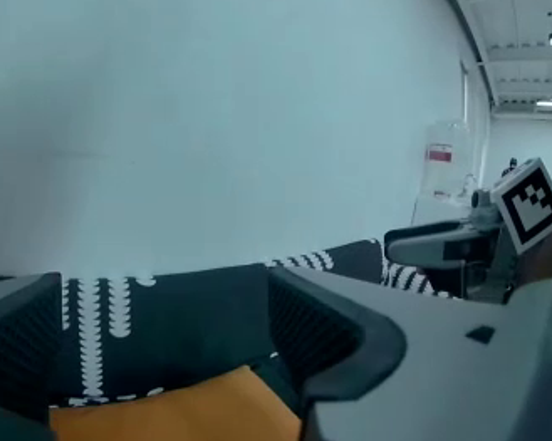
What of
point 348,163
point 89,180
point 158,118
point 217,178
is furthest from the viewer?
point 348,163

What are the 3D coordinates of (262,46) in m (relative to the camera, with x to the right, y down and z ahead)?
(-0.005, -0.455, 0.589)

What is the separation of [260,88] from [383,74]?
0.761 metres

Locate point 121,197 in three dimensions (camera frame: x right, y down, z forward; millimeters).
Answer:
(-310, -36, 456)

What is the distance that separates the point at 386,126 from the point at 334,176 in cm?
45.9

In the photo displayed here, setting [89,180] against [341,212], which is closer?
[89,180]

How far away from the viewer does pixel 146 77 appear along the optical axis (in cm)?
40.9

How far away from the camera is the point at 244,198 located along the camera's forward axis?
685 mm

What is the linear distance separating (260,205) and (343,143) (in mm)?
424

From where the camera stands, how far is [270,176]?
73.1 centimetres

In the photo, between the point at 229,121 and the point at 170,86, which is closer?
the point at 170,86

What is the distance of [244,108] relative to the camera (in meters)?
0.601

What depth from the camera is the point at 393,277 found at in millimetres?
1252

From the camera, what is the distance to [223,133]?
58.1cm

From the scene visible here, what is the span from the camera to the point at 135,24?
13.85 inches

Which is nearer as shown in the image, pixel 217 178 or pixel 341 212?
pixel 217 178

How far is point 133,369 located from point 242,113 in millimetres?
664

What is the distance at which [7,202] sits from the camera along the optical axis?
0.297 metres

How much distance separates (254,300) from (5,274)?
613 millimetres

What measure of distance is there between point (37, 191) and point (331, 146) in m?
0.871

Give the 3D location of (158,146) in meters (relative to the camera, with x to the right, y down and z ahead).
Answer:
(-0.241, -0.151, 0.477)

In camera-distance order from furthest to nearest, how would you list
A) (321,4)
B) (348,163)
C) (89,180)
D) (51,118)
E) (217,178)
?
(348,163)
(321,4)
(217,178)
(89,180)
(51,118)

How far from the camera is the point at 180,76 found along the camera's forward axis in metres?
0.459
